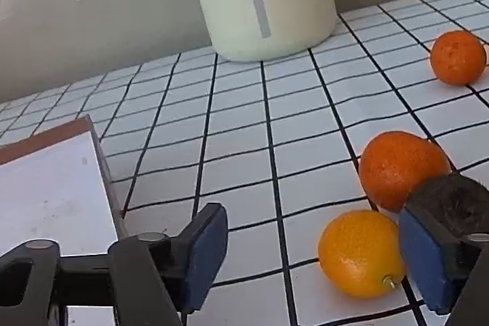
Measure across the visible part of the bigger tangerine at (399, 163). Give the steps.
Real span ≈ 3.7 cm
Edge pixels: (363, 191), (430, 141)
Span in pixels = sqrt((430 - 363)^2 + (191 - 141)^2) = 84 px
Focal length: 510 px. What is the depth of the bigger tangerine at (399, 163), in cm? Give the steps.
Depth = focal length * real span / span in pixels = 510 * 3.7 / 84 = 22.5 cm
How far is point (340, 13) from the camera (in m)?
0.573
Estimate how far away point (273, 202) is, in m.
0.264
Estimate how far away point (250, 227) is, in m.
0.248
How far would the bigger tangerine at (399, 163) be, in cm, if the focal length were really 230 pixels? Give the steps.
Depth = focal length * real span / span in pixels = 230 * 3.7 / 84 = 10.1 cm
